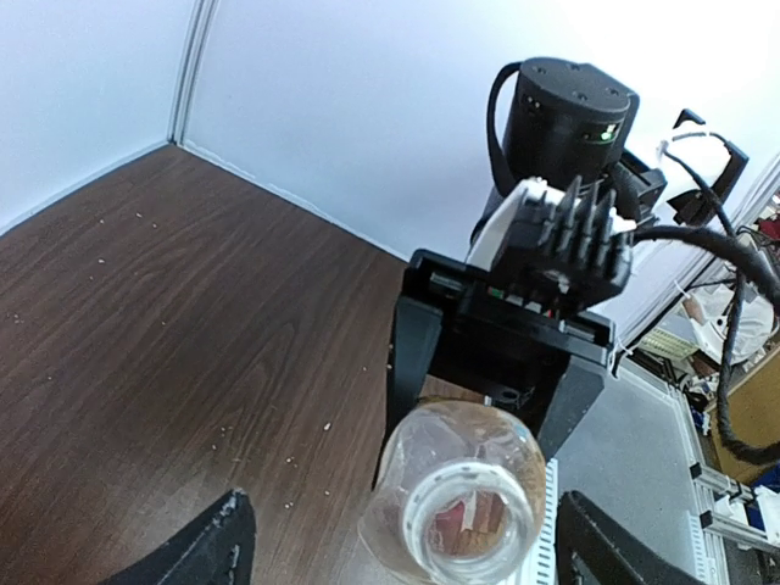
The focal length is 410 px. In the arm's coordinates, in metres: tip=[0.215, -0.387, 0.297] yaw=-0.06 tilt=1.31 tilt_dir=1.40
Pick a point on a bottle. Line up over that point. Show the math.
Bottle: pixel (453, 514)
Where the gripper would land: (401, 519)
Gap right in the image ≈ 0.013 m
Gap up in the image ≈ 0.002 m
Image right, in the arm's axes = (cos(yaw), sin(yaw)) = (cos(-0.06), sin(-0.06)) = (0.998, -0.060)
Image up, in the arm's axes = (-sin(yaw), cos(yaw)) = (0.060, 0.998)
Move = gap right × image right + gap up × image up = 0.013 × (0.998, -0.060) + 0.002 × (0.060, 0.998) = (0.013, 0.001) m
New position = tip + move = (0.215, -0.387) + (0.013, 0.001) = (0.228, -0.386) m
Distance to move = √(0.013² + 0.001²) = 0.013 m
Lined up before moving (within 0.02 m)? 0.013 < 0.02, so yes
